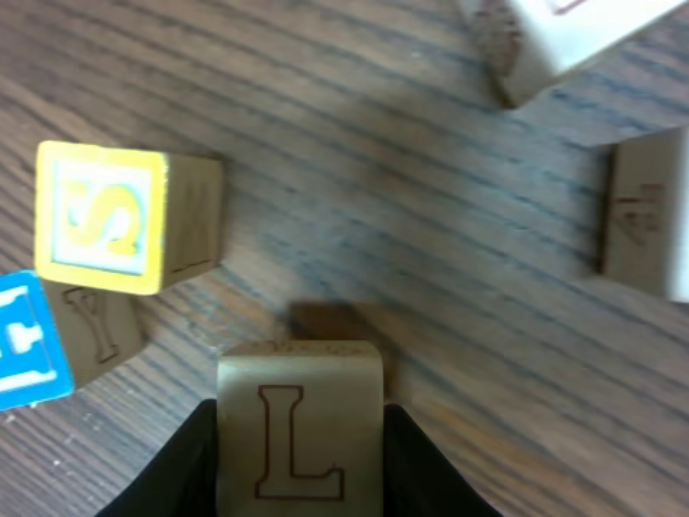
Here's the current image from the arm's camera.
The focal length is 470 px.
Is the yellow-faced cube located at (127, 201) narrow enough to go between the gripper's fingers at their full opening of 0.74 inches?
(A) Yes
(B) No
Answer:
B
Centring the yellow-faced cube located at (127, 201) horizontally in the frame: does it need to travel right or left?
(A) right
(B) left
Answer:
A
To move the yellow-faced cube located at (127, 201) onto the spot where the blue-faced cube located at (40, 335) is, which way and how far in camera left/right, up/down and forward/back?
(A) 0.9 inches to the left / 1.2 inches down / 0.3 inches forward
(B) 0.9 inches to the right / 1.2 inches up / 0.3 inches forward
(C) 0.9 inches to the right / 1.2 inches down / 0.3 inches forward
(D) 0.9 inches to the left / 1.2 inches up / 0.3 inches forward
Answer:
A
